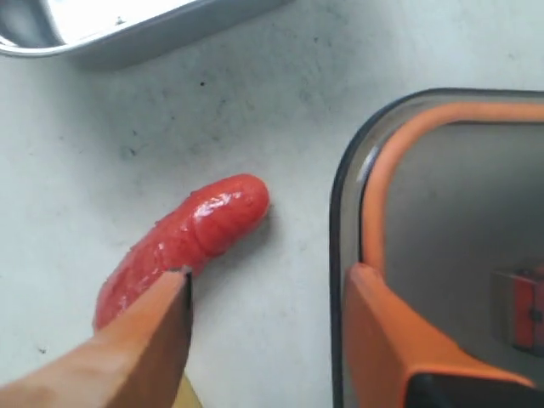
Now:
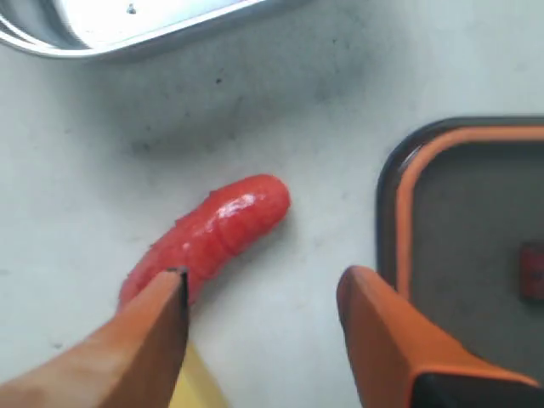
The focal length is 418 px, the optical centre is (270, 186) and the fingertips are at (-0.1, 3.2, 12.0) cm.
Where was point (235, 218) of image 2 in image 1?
[209, 216]
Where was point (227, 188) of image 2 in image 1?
[206, 187]
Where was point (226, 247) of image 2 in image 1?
[201, 248]
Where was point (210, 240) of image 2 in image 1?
[185, 239]
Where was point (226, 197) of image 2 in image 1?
[204, 196]
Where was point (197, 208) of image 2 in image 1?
[177, 209]
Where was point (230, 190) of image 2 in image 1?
[209, 190]
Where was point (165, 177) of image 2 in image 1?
[149, 180]
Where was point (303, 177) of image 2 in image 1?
[286, 178]
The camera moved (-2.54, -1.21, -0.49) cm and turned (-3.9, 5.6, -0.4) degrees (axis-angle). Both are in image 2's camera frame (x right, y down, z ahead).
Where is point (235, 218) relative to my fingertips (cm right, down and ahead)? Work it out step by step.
Same point in image 1: (209, 216)
Lens distortion: small
With the camera's turn undone = (209, 216) rotated by (3.9, -5.6, 0.4) degrees = (167, 187)
Parallax in x = 167 - 235 = -68 px
Pixels from centre = 167 - 270 = -103 px
Depth = (focal length * move right - pixels from centre * move ahead) / parallax = (418 * (-2.54) - (-103) * (-0.49)) / (-68) = (-1061.72 - 50.47) / (-68) = -1112.19 / (-68) = 16.4 cm
Right of the camera = (x - centre x) * depth / focal length = (235 - 270) * 16.4 / 418 = -1.4 cm
Down from the camera = (y - centre y) * depth / focal length = (218 - 186) * 16.4 / 418 = 1.3 cm
From the fingertips = (right, down, depth) - fingertips = (-1.4, 1.3, 16.4) - (-0.1, 3.2, 12.0) = (-1.3, -1.9, 4.4) cm
Is that point where the fingertips would close? no
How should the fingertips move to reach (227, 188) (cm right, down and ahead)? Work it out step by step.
Same point in image 1: (206, 187)
Lens distortion: small
With the camera's turn undone = (206, 187) rotated by (3.9, -5.6, 0.4) degrees = (163, 158)
Parallax in x = 163 - 227 = -64 px
Pixels from centre = 163 - 270 = -107 px
Depth = (focal length * move right - pixels from centre * move ahead) / parallax = (418 * (-2.54) - (-107) * (-0.49)) / (-64) = (-1061.72 - 52.43) / (-64) = -1114.15 / (-64) = 17.4 cm
Right of the camera = (x - centre x) * depth / focal length = (227 - 270) * 17.4 / 418 = -1.8 cm
Down from the camera = (y - centre y) * depth / focal length = (188 - 186) * 17.4 / 418 = 0.1 cm
From the fingertips = (right, down, depth) - fingertips = (-1.8, 0.1, 17.4) - (-0.1, 3.2, 12.0) = (-1.7, -3.1, 5.4) cm
Is that point where the fingertips would close? no
